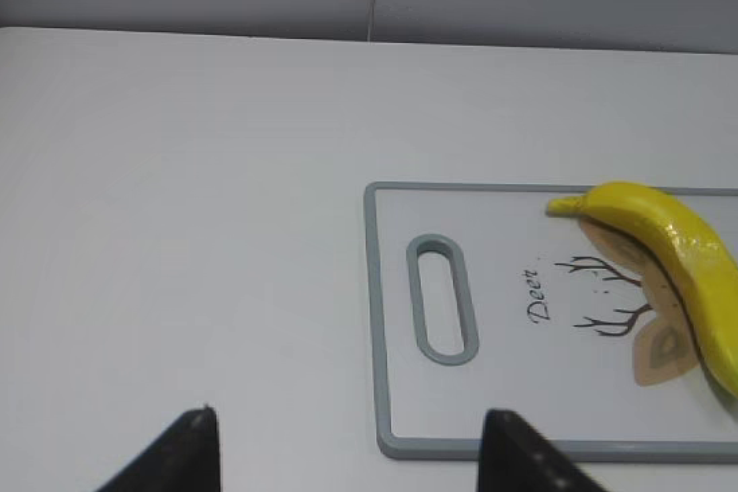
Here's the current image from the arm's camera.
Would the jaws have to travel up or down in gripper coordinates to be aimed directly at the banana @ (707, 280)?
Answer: To aim directly at the banana @ (707, 280), the end effector must shift, in its own frame, down.
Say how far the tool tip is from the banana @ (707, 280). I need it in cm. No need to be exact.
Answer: My estimate: 38 cm.
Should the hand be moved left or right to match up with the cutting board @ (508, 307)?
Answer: The answer is right.
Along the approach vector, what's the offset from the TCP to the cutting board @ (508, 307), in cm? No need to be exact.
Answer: It's 31 cm.
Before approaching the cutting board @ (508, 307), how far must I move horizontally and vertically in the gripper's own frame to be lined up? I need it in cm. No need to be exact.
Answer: Go 11 cm to the right and 10 cm down.
